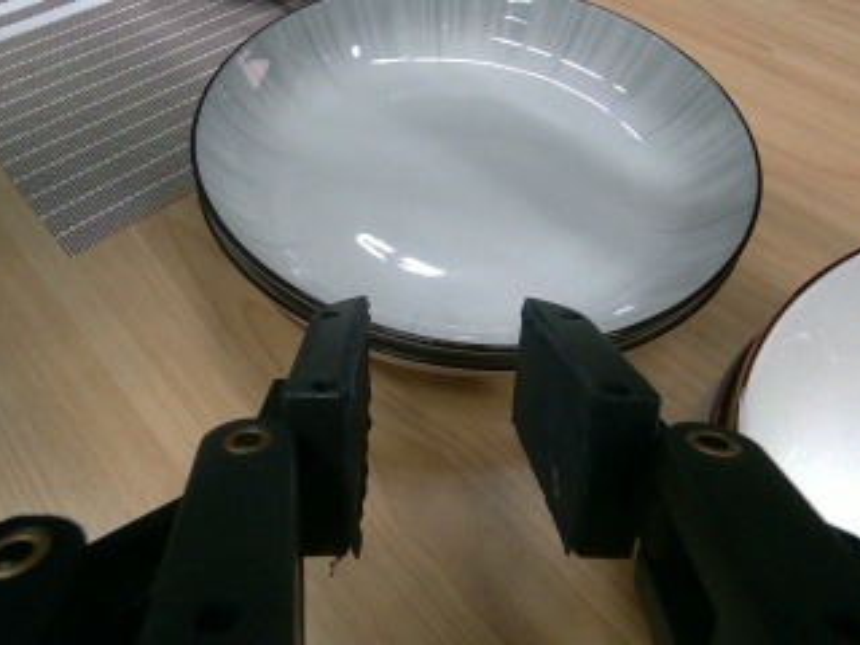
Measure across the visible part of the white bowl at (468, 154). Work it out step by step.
True size ≈ 16.6 cm
Edge pixels: (200, 184), (759, 184)
Size in the image = 759 - 200 = 559 px
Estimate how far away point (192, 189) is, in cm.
22.4
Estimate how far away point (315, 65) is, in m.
0.23
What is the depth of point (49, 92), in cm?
25.7
